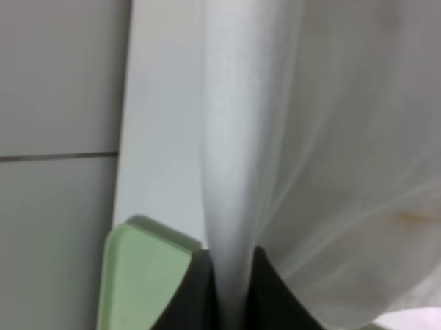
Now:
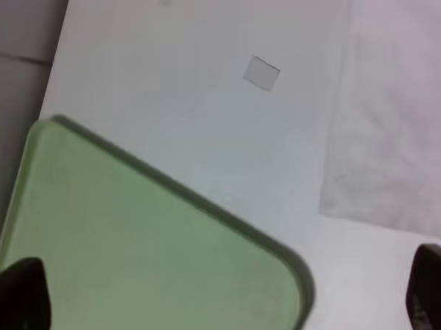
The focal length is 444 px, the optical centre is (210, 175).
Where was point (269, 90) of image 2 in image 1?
out of view
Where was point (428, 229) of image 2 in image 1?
out of view
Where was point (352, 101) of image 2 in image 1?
out of view
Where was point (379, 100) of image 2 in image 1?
out of view
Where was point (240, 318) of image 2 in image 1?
out of view
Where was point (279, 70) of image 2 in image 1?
out of view
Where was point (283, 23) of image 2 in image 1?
out of view
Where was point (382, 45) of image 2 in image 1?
out of view
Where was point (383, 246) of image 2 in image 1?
out of view
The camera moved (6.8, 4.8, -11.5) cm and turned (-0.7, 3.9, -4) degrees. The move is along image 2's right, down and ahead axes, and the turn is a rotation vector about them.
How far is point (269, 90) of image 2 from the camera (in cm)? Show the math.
Match in image 1: out of view, so can't triangulate
Depth by eye: about 36.4 cm
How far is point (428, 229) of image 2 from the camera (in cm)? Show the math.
Match in image 1: out of view, so can't triangulate
Depth by eye: about 29.5 cm
